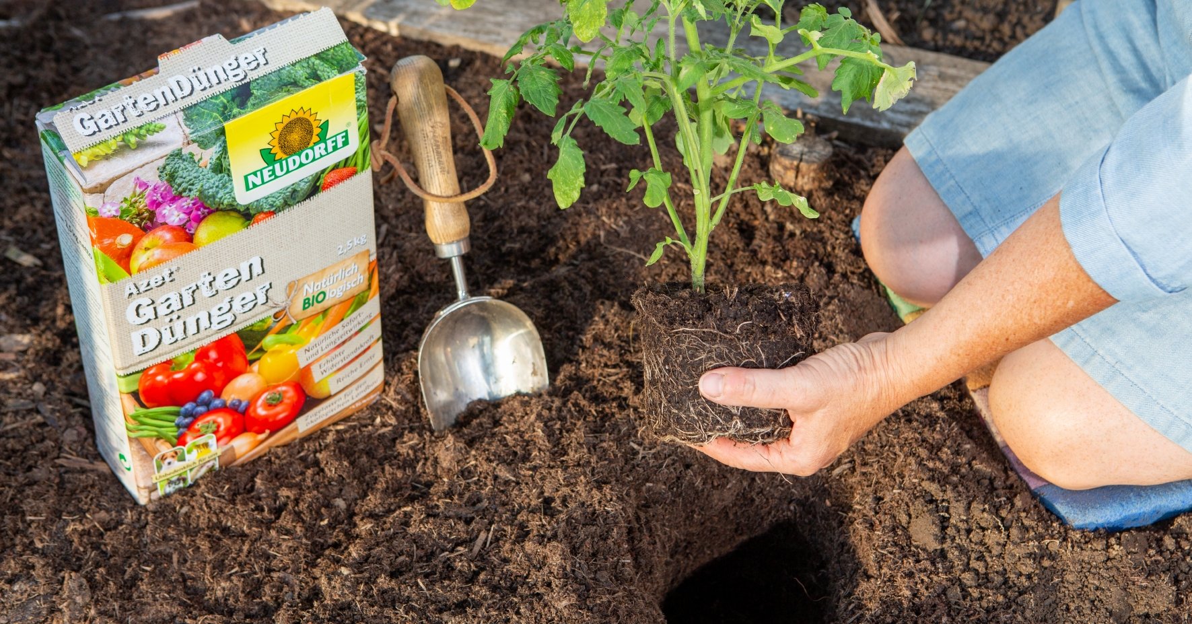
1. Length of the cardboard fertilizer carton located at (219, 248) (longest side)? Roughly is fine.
~243 millimetres.
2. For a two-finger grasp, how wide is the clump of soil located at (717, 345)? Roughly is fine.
~105 millimetres.
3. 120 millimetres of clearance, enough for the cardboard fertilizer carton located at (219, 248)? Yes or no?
No.
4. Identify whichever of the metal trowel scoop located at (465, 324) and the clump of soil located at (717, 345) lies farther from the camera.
The metal trowel scoop.
